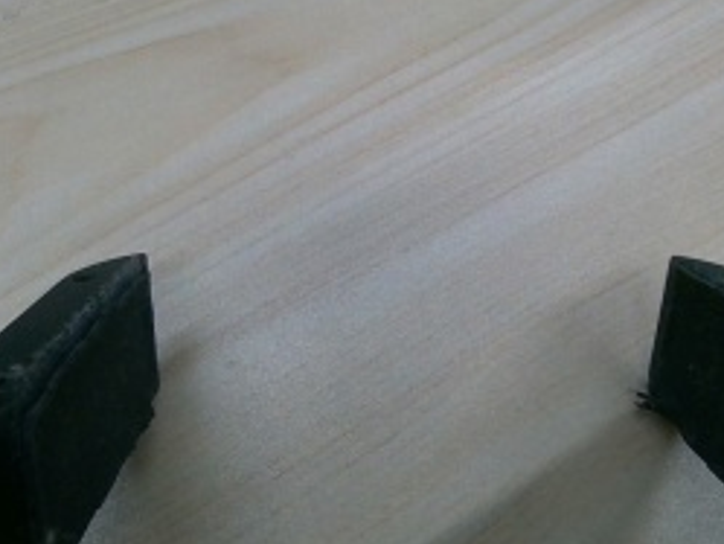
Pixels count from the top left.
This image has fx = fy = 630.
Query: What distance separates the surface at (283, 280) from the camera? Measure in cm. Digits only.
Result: 11.5
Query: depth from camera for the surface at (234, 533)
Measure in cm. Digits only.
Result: 9.6
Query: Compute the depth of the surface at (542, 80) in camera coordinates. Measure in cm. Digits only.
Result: 13.6
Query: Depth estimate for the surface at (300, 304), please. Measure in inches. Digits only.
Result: 4.4
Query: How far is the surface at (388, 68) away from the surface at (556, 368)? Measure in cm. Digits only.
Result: 7.2
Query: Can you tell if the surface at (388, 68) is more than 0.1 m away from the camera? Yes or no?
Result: yes
